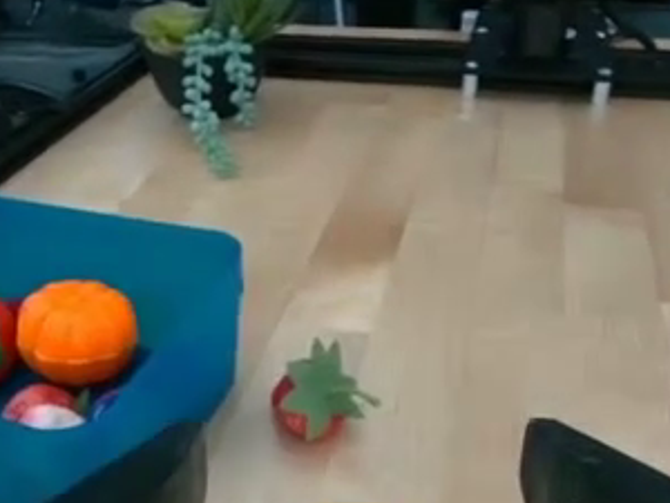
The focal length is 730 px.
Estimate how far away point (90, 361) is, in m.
0.31
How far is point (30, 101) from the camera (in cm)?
57.4
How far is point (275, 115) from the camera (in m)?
0.59
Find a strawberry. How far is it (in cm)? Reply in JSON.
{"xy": [320, 399], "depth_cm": 28.5}
